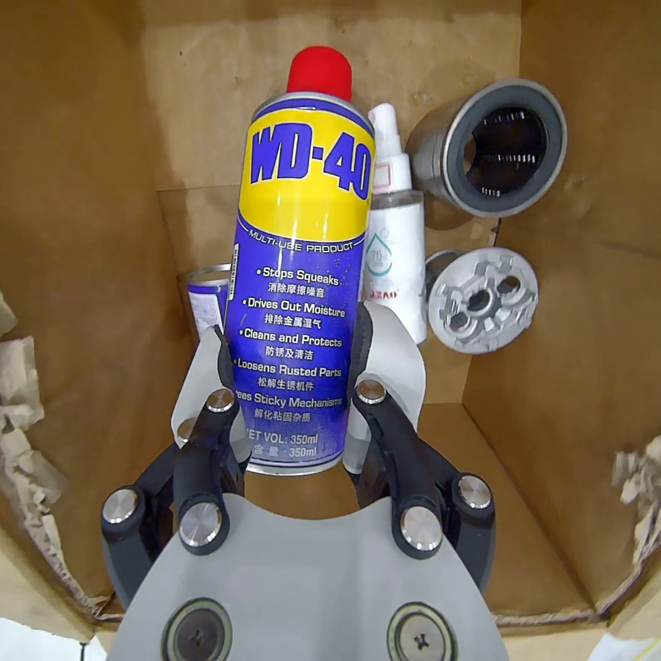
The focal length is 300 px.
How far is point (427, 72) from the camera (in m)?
0.16
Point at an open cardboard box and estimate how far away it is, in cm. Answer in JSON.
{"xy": [566, 314], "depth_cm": 13.6}
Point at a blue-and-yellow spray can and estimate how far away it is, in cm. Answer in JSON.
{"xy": [302, 250], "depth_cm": 12.3}
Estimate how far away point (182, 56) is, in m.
0.16
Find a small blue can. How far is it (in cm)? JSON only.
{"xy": [208, 293], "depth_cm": 17.1}
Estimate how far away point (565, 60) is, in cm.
12.2
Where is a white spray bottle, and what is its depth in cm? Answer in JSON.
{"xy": [394, 250], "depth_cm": 16.5}
